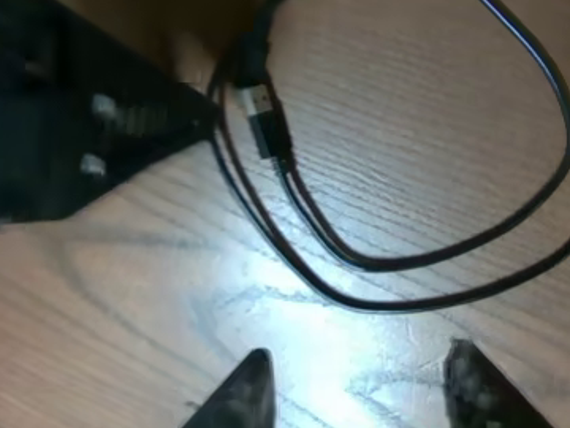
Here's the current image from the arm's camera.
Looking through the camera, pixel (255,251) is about 10.6 inches away.
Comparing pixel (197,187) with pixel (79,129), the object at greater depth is pixel (197,187).
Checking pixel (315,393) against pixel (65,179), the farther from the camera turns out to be pixel (315,393).
